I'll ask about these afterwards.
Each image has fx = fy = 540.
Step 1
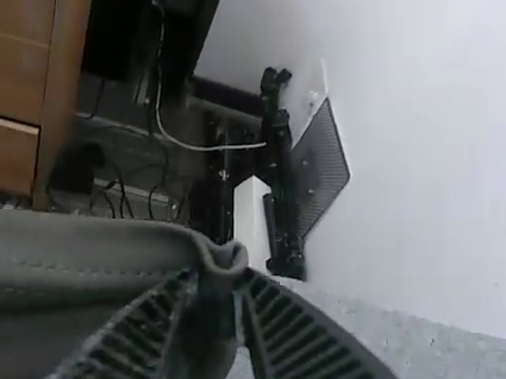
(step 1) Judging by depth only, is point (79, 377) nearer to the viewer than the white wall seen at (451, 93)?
yep
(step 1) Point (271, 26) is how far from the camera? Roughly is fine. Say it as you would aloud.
one hundred forty-four centimetres
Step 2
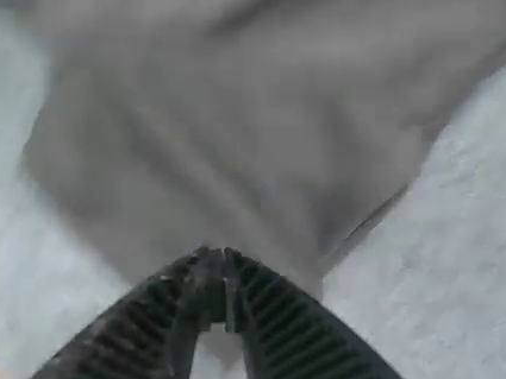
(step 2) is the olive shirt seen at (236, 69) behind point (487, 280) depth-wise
nope
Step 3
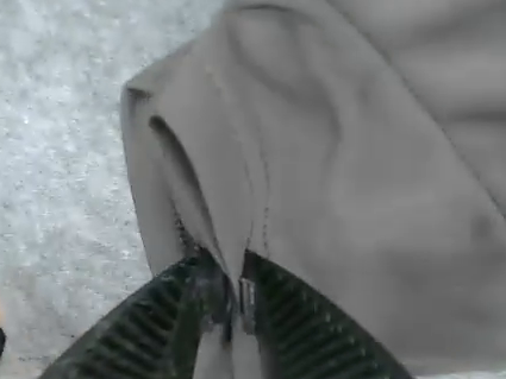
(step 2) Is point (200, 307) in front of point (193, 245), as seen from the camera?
yep
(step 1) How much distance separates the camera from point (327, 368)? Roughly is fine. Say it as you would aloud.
nine centimetres
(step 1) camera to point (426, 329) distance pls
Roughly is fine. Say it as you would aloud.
thirty-nine centimetres
